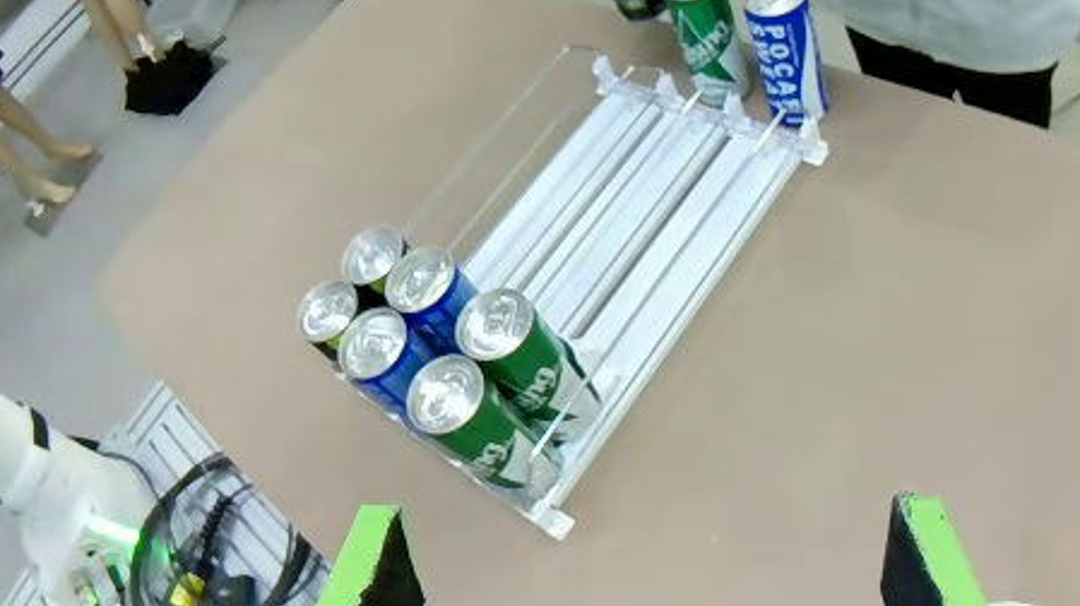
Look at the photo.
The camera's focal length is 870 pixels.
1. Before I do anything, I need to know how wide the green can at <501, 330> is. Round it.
5 centimeters
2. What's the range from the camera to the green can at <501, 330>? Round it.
52 centimeters
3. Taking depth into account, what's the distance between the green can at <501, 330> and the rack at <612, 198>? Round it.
24 centimeters
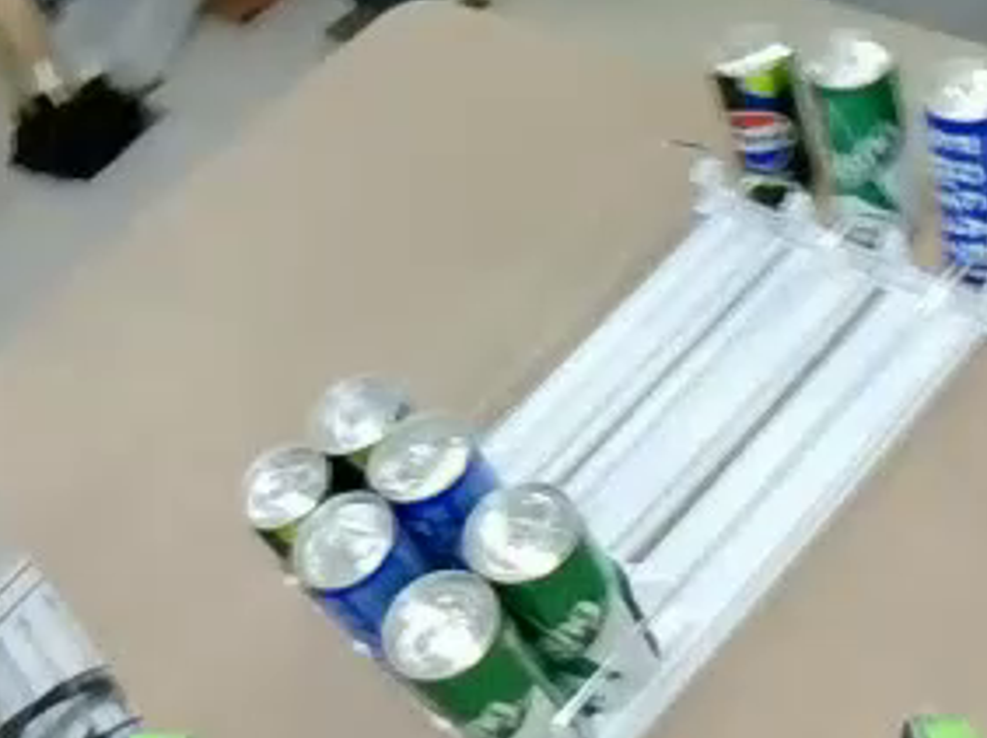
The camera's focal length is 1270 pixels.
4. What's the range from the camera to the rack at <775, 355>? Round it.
73 centimeters
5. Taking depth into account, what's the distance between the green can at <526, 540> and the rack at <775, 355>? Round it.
25 centimeters
